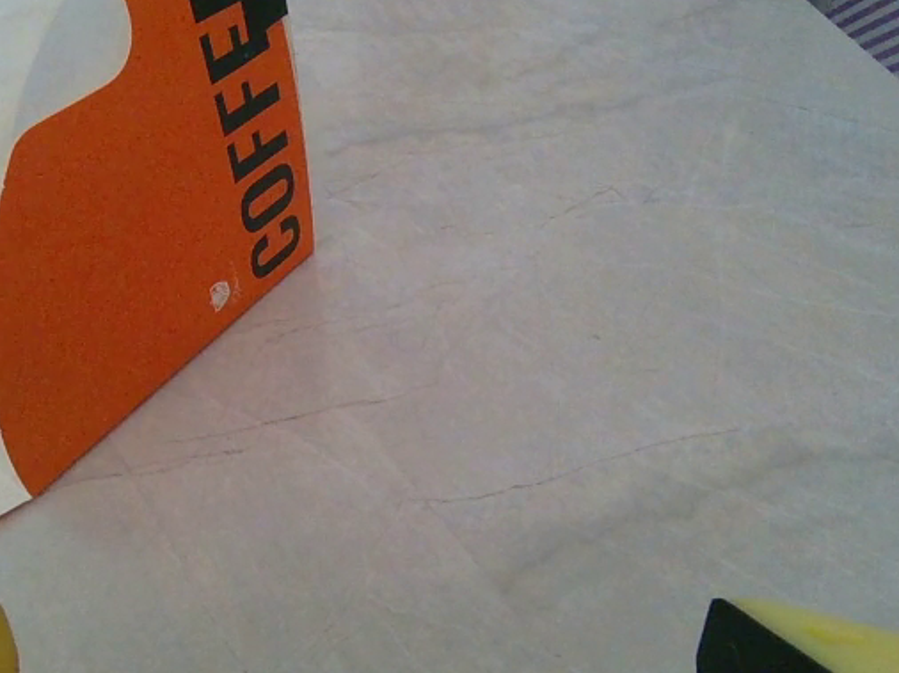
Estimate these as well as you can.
According to the wrist camera, the coffee filter pack located at (89, 231) sits relative to the claw's center line at 0.03 m up.
Relative to the gripper, the coffee filter pack located at (89, 231) is on the left.
Looking down the gripper's axis, the fingertips are behind the coffee filter pack located at (89, 231) by 0.08 m.
